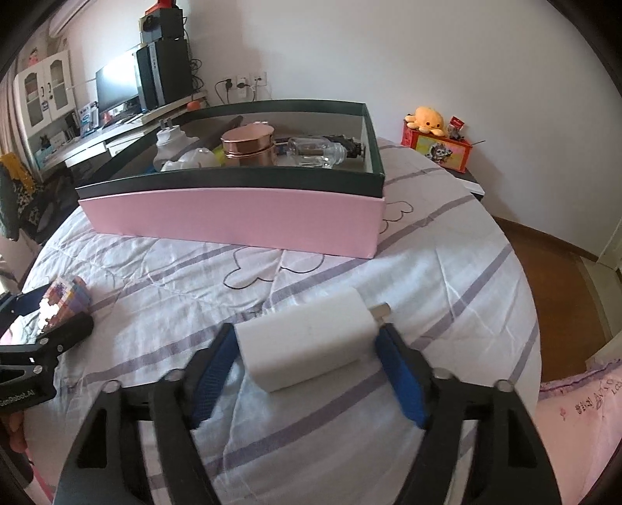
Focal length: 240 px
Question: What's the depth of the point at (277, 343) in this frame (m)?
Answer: ~0.083 m

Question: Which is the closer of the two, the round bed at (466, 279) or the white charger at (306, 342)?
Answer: the white charger

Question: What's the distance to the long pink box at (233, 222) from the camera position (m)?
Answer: ~0.146 m

